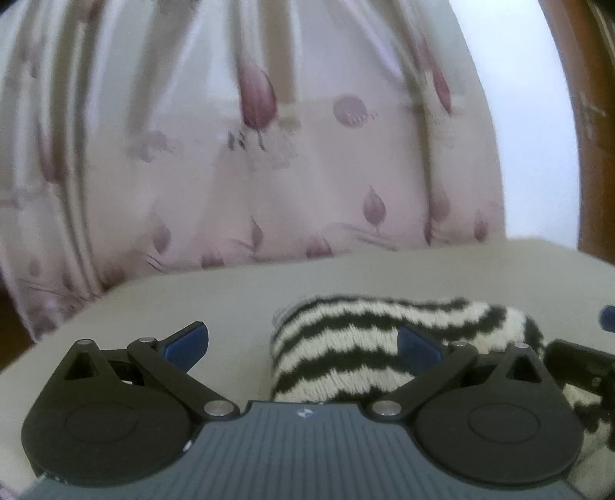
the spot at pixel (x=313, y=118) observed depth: 55.7 centimeters.
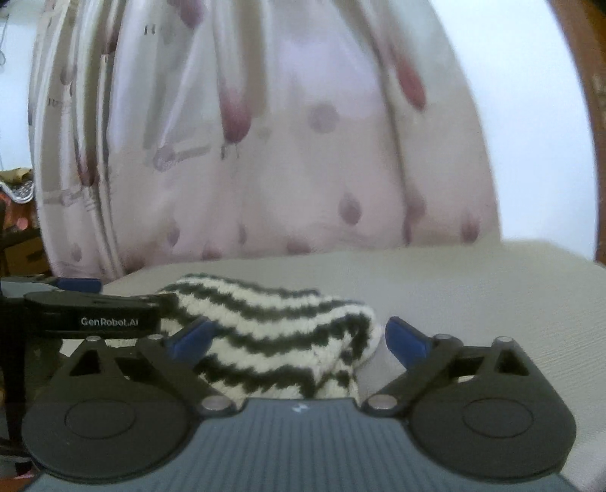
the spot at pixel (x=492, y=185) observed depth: 56.3 centimeters.
